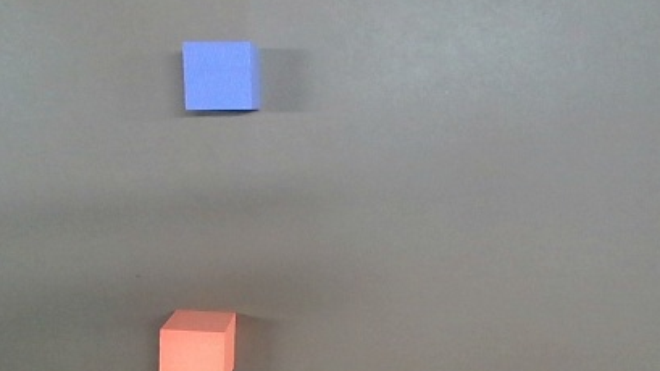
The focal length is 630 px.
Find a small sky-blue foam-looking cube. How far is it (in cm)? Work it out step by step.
Position in the image: (220, 68)
Endpoints: (184, 76), (258, 76)
Size in the image = 258 - 184 = 74 px
True size: about 6.5 cm
Distance from the camera = focal length * true size / size in the image = 630 * 6.5 / 74 = 55.3 cm
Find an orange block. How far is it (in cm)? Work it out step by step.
Position in the image: (196, 341)
Endpoints: (161, 349), (233, 353)
Size in the image = sqrt((233 - 161)^2 + (353 - 349)^2) = 72 px
True size: about 6.8 cm
Distance from the camera = focal length * true size / size in the image = 630 * 6.8 / 72 = 59.5 cm
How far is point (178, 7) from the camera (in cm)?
59.8
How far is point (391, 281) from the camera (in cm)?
64.1
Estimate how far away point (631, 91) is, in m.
0.616
